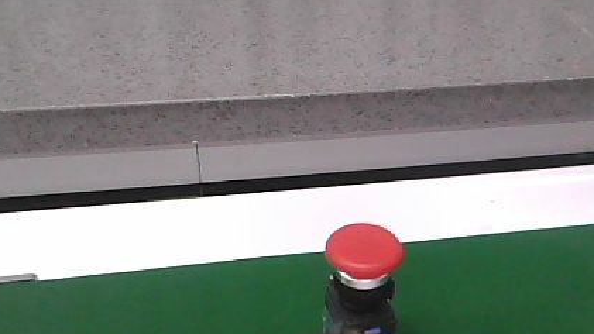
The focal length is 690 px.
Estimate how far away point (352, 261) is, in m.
0.32
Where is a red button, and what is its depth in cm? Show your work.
Location: (364, 251)
Edge pixels: (326, 250), (402, 250)
Apparent size = 402 - 326 = 76 px
Actual size: about 3.6 cm
Distance from the camera = focal length * actual size / apparent size = 690 * 3.6 / 76 = 32.7 cm
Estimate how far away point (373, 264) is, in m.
0.32
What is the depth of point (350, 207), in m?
0.59
